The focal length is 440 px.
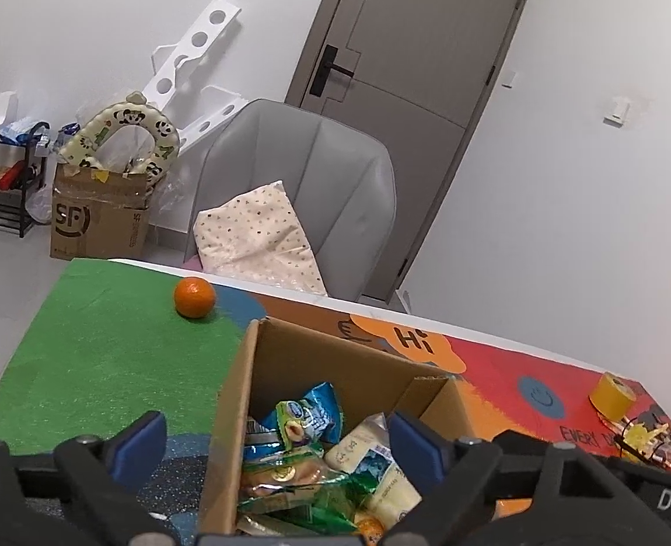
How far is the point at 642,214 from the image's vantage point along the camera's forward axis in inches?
40.68

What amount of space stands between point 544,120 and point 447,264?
2.625 ft

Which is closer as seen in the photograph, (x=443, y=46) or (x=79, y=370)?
(x=79, y=370)

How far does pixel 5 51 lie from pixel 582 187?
2356 mm

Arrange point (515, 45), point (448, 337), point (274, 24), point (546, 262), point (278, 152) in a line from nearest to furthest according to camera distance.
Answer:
point (448, 337) → point (278, 152) → point (546, 262) → point (274, 24) → point (515, 45)

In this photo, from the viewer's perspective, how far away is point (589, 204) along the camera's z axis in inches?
49.14

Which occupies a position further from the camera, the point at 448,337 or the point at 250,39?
the point at 250,39

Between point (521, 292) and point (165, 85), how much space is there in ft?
5.12

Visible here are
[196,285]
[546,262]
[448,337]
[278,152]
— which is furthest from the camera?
[546,262]

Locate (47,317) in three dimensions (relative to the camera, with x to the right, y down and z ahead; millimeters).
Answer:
(-263, 36, 335)

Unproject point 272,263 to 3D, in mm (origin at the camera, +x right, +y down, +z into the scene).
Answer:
(-146, -24, 1001)

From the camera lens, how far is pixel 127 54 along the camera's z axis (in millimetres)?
1511

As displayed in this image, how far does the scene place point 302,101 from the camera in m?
1.80

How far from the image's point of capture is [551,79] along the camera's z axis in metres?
1.50

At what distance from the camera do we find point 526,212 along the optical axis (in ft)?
5.06

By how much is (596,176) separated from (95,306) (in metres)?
1.44

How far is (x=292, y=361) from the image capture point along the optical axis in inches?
11.86

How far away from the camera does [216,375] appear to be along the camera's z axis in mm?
368

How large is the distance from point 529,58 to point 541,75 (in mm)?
162

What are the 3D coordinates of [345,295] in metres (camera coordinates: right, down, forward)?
(0.024, 0.055, 1.065)

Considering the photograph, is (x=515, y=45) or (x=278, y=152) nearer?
(x=278, y=152)

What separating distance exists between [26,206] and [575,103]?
2.31 metres

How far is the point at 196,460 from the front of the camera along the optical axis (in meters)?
0.28
